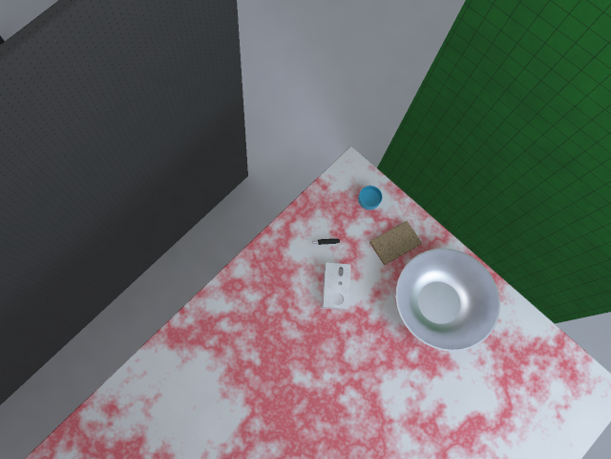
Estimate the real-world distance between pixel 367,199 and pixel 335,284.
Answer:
18.7 cm.
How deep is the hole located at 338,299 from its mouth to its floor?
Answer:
0.4 cm.
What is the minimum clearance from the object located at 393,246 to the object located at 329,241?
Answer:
5.7 cm.
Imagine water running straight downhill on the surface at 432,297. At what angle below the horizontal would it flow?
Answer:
0°.
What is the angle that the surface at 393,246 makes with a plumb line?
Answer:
90°.
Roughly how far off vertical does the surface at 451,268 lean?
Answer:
46°.
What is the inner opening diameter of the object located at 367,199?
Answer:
4.2 cm.
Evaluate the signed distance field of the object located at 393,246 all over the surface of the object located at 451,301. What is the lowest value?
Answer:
3.5 cm.
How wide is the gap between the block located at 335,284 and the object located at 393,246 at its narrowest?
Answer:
5.9 cm.
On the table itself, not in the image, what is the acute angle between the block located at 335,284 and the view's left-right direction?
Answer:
86°.
